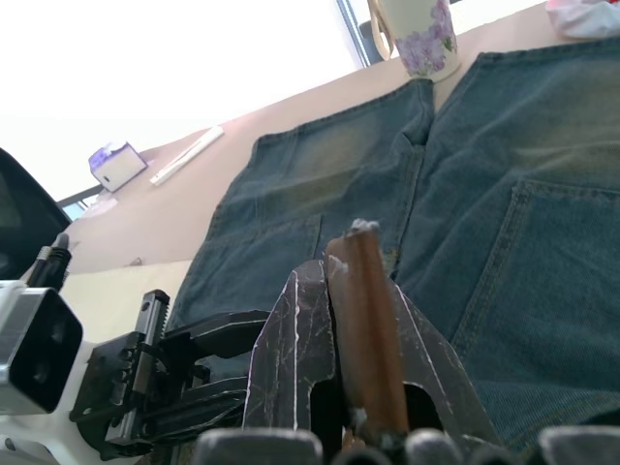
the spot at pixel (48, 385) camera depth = 0.137 metres
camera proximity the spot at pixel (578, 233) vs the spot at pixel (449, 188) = The spot at pixel (578, 233)
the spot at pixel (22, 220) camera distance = 0.980 metres
